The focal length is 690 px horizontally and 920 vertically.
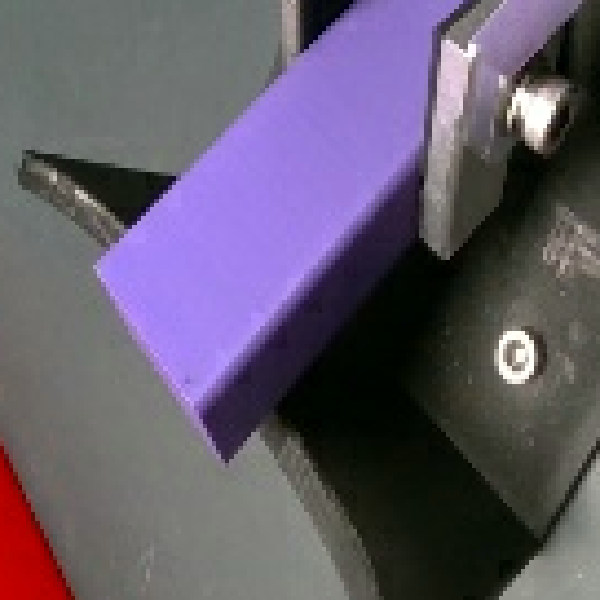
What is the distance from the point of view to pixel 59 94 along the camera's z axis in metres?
0.277

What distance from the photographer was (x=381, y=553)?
126 millimetres

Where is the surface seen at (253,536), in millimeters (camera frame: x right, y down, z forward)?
(-14, 56, 220)

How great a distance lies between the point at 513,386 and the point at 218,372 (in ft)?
0.258

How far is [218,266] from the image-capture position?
0.135 m

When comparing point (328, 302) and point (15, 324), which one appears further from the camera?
point (15, 324)

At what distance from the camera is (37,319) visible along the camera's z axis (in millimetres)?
287

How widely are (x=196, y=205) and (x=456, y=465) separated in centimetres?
7.6

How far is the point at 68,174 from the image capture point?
16.4 centimetres

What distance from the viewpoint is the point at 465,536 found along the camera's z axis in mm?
145

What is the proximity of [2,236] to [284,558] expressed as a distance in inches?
6.70

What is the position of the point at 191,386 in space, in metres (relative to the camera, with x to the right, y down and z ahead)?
(-0.018, 0.011, 0.118)

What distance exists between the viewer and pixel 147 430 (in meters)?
0.249

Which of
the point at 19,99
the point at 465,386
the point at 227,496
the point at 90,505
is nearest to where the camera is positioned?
the point at 465,386

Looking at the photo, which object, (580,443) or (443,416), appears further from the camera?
(443,416)

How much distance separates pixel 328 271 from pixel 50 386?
18.0 centimetres

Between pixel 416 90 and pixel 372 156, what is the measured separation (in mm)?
17

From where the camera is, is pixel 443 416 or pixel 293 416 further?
pixel 443 416

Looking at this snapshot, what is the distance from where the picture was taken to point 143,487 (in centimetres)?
25.0

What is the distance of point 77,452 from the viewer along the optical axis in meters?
0.272

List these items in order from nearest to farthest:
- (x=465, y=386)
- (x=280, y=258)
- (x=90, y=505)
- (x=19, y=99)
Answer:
1. (x=280, y=258)
2. (x=465, y=386)
3. (x=90, y=505)
4. (x=19, y=99)

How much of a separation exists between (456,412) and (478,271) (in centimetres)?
2.7

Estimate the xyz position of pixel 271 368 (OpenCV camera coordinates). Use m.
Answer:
(-0.005, 0.009, 0.128)
